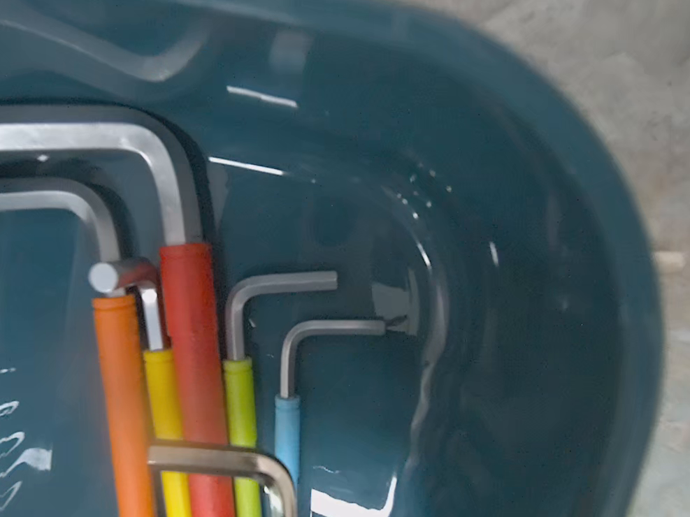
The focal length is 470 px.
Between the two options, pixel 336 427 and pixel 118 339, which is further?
pixel 336 427

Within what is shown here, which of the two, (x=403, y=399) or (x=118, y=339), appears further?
(x=403, y=399)

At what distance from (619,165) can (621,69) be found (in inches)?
0.87

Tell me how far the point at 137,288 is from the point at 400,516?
100 millimetres

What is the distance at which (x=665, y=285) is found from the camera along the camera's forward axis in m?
0.139

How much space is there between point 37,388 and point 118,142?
7.4 cm

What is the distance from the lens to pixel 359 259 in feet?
0.430

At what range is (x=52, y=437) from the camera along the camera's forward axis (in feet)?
0.424

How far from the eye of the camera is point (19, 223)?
11.9 cm

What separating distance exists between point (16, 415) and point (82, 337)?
0.108 feet

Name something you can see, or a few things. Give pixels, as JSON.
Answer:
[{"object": "bare silver hex key", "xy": [212, 457]}]

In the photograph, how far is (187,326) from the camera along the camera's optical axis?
0.384ft

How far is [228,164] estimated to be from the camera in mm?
123

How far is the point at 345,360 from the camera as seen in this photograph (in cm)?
13.5

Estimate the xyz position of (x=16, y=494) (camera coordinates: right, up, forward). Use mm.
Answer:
(-104, -70, 131)

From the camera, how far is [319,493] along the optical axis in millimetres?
140

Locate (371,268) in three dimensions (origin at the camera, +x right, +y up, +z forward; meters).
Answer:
(0.006, -0.003, 0.132)
